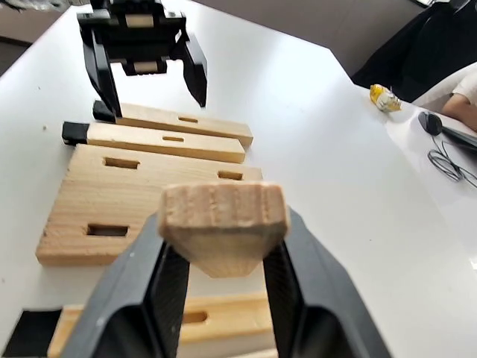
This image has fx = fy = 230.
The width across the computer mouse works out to 8.5 centimetres.
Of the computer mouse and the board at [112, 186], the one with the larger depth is the computer mouse.
